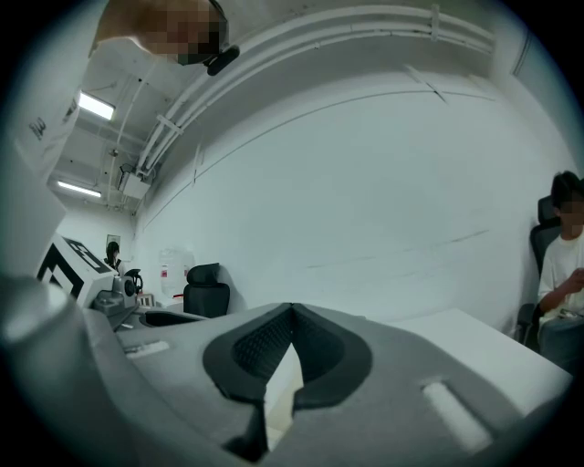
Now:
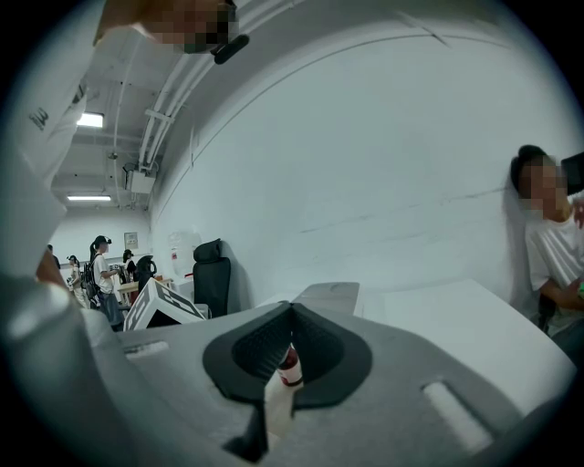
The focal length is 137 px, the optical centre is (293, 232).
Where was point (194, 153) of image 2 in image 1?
[198, 170]
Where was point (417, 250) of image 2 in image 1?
[410, 286]
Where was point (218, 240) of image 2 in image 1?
[216, 264]
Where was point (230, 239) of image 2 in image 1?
[228, 265]
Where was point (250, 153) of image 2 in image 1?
[261, 183]
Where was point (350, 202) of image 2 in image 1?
[356, 243]
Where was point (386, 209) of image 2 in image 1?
[386, 251]
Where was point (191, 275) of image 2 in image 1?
[180, 297]
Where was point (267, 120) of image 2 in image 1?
[281, 155]
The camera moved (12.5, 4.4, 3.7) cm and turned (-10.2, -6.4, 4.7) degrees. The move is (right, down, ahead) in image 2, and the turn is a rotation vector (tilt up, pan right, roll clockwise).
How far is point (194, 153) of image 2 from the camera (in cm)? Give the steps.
Match in image 1: (198, 170)
Lens distortion: too large to triangulate
Estimated depth ≈ 122.3 cm
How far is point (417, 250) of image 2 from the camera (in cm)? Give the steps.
Match in image 1: (410, 286)
Lens distortion: too large to triangulate
Estimated depth ≈ 41.2 cm
